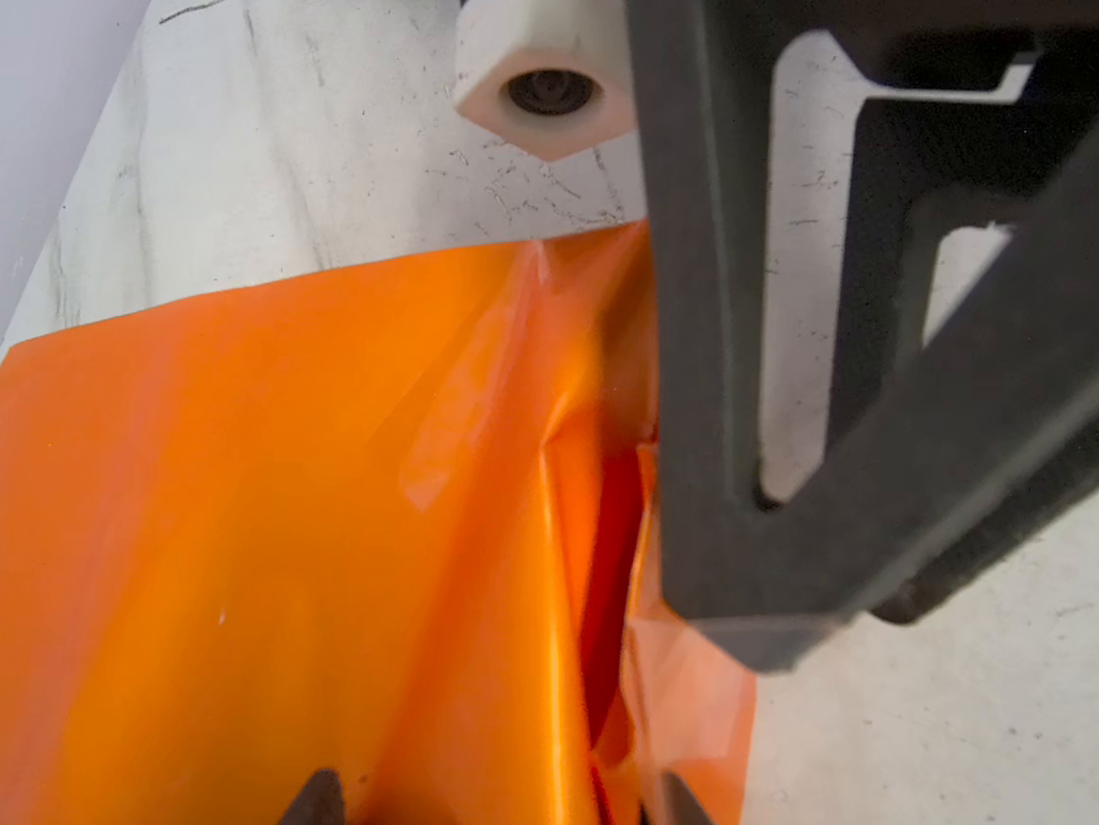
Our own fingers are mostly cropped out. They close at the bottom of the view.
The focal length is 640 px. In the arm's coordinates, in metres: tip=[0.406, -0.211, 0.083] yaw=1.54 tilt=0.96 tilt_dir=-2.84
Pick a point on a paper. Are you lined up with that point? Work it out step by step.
Paper: pixel (247, 527)
Spot straight below the gripper: (499, 811)
Offset right in the picture ~ -0.046 m
Offset up in the picture ~ 0.044 m
Picture right, in the arm's axes = (cos(yaw), sin(yaw)) = (cos(1.54), sin(1.54)) = (0.031, 1.000)
Picture up, in the arm's axes = (-sin(yaw), cos(yaw)) = (-1.000, 0.031)
Move = offset right * picture right + offset up * picture up = -0.046 * (0.031, 1.000) + 0.044 * (-1.000, 0.031) = (-0.045, -0.045) m
Target = tip + move = (0.406, -0.211) + (-0.045, -0.045) = (0.361, -0.256) m
Distance to move = sqrt((-0.045)**2 + (-0.045)**2) = 0.064 m
Lined up (within 0.02 m)? 0.064 >= 0.02, so no
